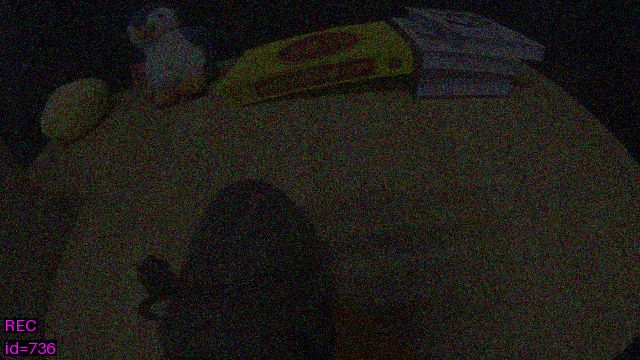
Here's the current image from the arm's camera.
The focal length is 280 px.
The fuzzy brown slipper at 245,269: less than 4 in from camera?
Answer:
no
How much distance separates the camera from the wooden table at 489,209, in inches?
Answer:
8.4
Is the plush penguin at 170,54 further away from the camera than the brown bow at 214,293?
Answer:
yes
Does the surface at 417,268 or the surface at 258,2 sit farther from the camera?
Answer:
surface at 258,2
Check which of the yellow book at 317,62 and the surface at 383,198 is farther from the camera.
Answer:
yellow book at 317,62
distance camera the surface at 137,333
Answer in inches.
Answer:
6.3
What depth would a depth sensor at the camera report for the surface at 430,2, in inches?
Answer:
18.3
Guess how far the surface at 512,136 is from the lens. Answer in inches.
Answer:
11.0
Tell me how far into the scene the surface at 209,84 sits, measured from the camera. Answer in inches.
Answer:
18.0
